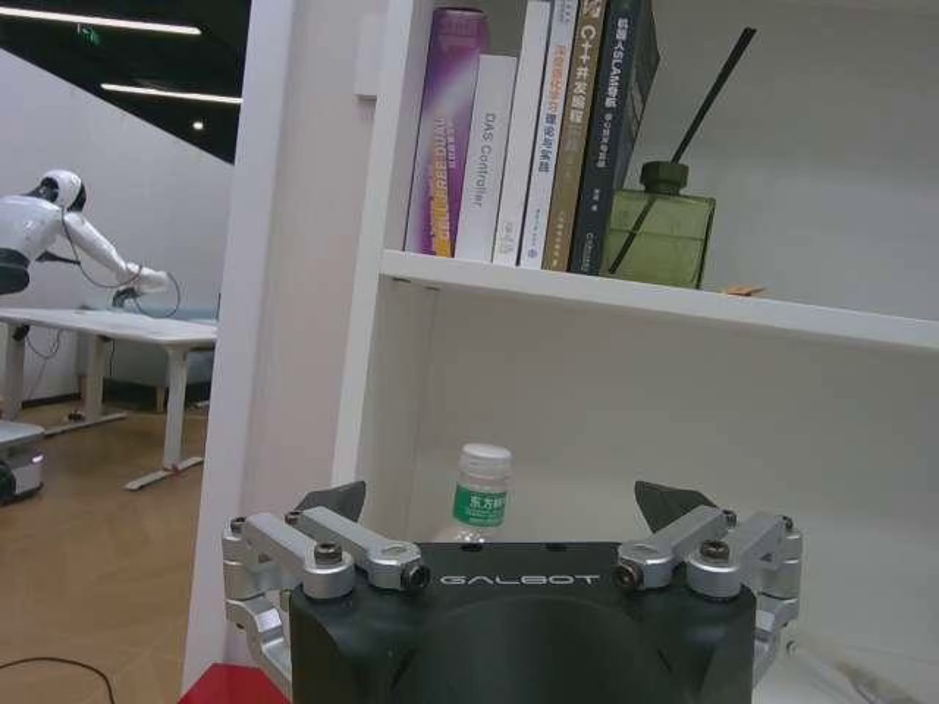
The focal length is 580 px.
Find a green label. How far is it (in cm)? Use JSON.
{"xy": [480, 509], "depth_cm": 44.0}
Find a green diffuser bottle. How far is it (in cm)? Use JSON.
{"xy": [660, 226], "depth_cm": 49.9}
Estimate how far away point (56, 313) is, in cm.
308.1
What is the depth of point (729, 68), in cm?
50.7
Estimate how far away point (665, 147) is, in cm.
61.4
